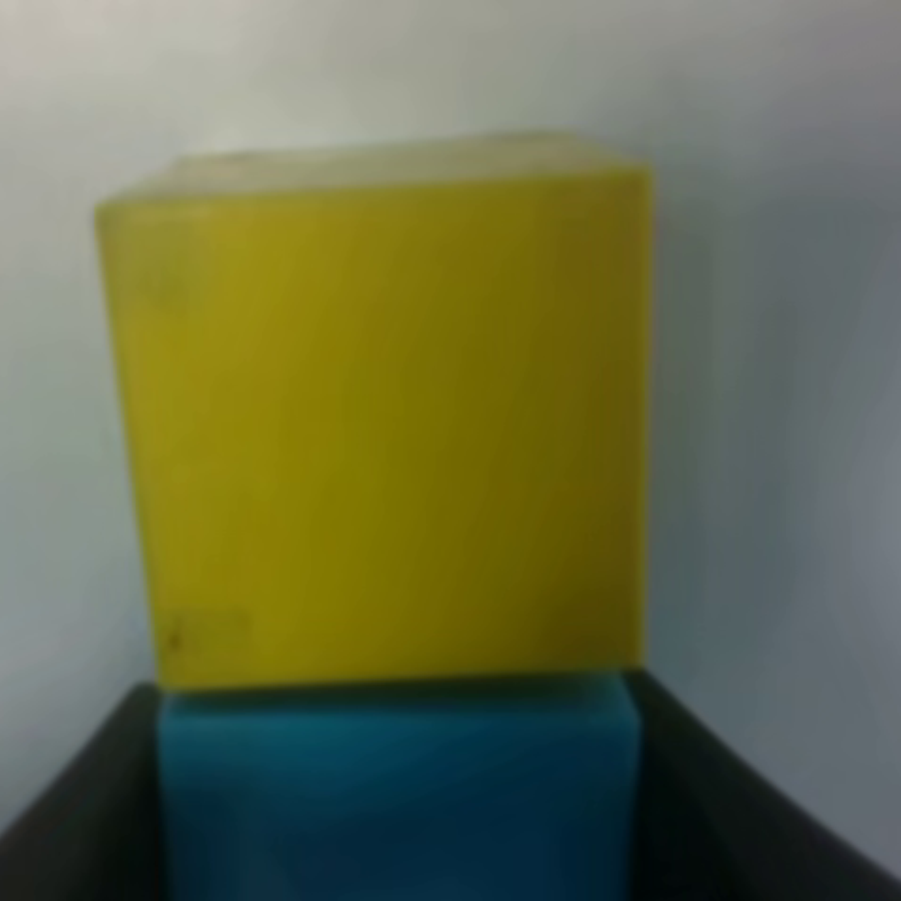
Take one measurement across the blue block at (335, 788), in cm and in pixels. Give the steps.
Physical size ≈ 4.1 cm
Edges: (161, 788), (634, 788)
Apparent size = 634 - 161 = 473 px
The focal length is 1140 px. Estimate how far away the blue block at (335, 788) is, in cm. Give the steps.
Distance from the camera = focal length × physical size / apparent size = 1140 × 4.1 / 473 = 9.9 cm
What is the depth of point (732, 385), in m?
0.128
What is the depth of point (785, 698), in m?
0.140
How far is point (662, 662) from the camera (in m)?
0.140
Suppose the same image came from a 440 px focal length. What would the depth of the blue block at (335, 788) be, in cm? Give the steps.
Distance from the camera = focal length × physical size / apparent size = 440 × 4.1 / 473 = 3.8 cm
